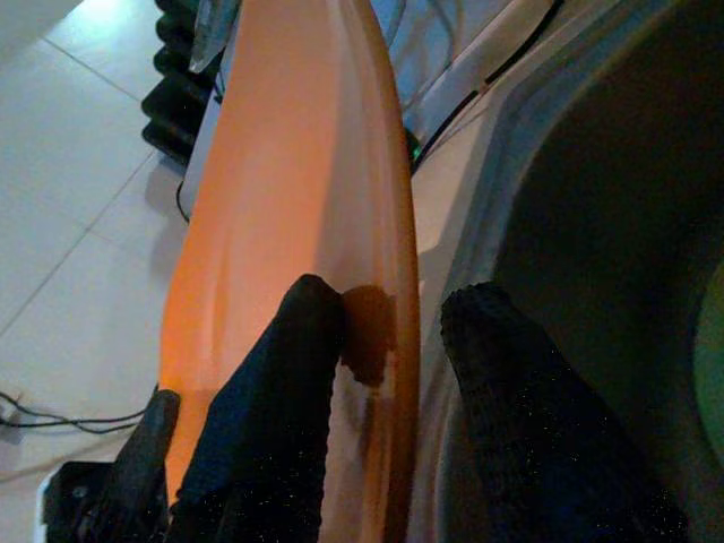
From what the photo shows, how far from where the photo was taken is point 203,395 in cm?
22.6

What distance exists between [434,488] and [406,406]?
0.480 ft

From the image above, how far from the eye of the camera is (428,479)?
20.4 cm

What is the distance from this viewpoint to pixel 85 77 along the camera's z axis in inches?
34.46

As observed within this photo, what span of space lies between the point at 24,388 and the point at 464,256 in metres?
0.755

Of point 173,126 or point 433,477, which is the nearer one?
point 433,477

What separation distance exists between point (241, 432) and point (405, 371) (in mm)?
30

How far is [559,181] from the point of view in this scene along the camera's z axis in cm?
27.7

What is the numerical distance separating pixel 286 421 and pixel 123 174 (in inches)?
36.54

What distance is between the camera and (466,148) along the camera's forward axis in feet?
1.223

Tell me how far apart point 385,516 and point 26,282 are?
875 millimetres

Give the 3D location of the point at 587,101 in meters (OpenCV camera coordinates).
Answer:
(0.140, -0.100, 0.271)

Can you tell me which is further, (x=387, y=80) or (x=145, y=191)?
(x=145, y=191)

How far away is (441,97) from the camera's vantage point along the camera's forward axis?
431 millimetres

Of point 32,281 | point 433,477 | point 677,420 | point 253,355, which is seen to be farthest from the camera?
point 32,281

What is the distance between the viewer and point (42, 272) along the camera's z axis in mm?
766

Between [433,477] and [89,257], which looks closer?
[433,477]

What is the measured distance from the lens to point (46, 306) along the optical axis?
754 mm

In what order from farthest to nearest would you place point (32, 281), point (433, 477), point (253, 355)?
point (32, 281) → point (433, 477) → point (253, 355)

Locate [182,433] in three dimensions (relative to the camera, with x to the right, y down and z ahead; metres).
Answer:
(-0.090, 0.087, 0.233)

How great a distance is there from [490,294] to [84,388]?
828 millimetres

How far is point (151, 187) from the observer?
2.864 ft

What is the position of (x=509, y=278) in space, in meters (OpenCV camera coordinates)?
(0.087, 0.008, 0.257)
